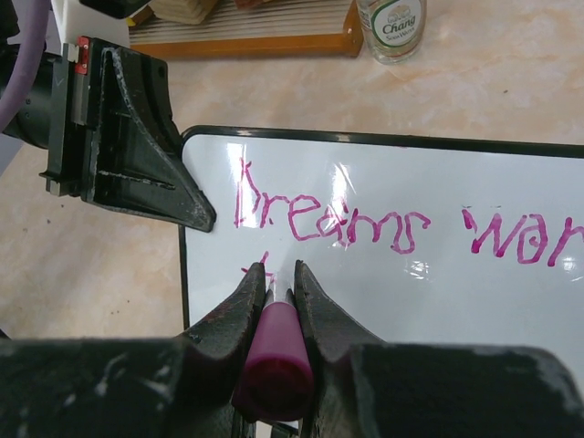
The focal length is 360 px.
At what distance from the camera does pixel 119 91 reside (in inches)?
8.64

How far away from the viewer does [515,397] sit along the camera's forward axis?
0.110 ft

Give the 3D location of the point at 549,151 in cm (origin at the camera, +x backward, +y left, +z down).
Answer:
(-15.7, -11.5, -3.2)

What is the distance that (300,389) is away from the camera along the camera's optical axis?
72 mm

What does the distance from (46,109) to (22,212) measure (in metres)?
0.40

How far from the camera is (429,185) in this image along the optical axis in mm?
180

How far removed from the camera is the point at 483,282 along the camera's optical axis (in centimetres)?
18.0

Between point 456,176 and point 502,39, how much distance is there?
27.4cm

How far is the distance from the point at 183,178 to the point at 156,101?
5.6 cm

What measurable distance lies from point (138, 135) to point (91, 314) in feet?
0.88

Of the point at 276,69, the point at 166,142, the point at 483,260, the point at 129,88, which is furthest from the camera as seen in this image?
the point at 276,69

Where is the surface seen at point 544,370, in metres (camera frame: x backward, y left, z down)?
(-0.035, -0.025, 0.015)

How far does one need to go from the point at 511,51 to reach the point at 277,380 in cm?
40.2

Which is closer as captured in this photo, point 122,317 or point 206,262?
point 206,262

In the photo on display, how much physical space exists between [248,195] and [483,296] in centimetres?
14.3

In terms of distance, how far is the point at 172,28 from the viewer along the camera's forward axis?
553mm

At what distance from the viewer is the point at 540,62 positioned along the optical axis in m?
0.33

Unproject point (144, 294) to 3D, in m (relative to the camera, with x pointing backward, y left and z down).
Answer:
(-0.388, 0.160, 0.079)

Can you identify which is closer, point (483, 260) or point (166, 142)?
point (483, 260)

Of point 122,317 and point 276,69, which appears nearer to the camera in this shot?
point 122,317

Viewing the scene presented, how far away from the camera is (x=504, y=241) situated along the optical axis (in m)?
0.17

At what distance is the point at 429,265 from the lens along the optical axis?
0.620 ft

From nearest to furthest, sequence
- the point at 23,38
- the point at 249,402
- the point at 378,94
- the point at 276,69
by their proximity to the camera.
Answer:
the point at 249,402 < the point at 23,38 < the point at 378,94 < the point at 276,69
